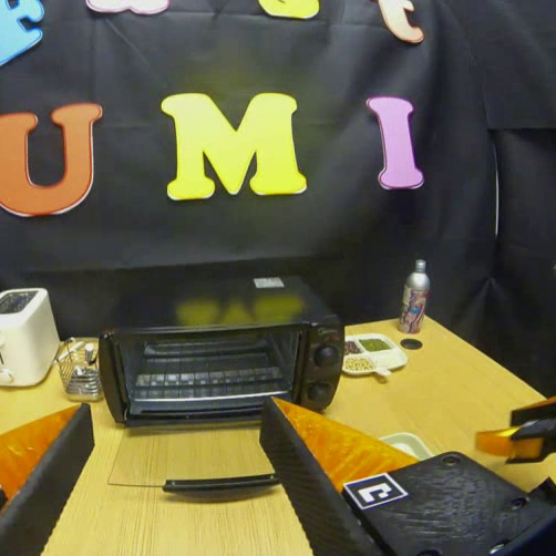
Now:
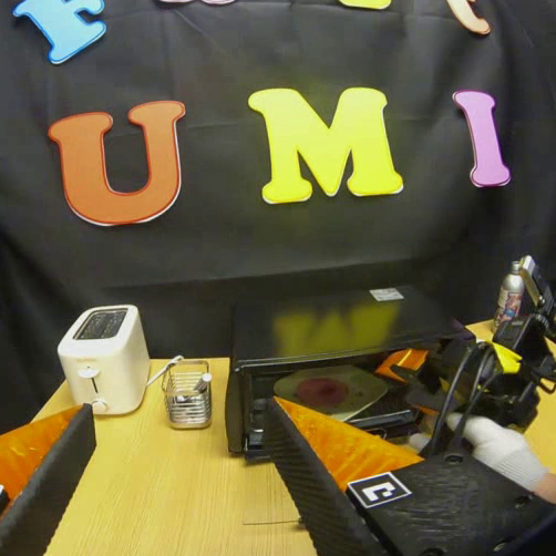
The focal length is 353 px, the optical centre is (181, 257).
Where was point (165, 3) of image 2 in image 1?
[98, 13]
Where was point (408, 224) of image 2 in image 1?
[310, 222]
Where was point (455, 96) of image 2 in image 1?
[370, 102]
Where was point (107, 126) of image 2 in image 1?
[32, 126]
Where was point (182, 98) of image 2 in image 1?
[101, 101]
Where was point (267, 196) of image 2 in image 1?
[171, 193]
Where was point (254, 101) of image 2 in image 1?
[166, 105]
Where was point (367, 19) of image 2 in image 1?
[290, 28]
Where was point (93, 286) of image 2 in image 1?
[12, 270]
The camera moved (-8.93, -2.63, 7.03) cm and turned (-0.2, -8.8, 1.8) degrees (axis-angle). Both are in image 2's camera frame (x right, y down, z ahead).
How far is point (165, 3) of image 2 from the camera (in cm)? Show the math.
Match in image 1: (98, 13)
Lens distortion: too large to triangulate
Depth ≈ 65.7 cm
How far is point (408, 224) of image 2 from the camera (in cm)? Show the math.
Match in image 1: (310, 222)
Lens distortion: too large to triangulate
Depth ≈ 69.8 cm
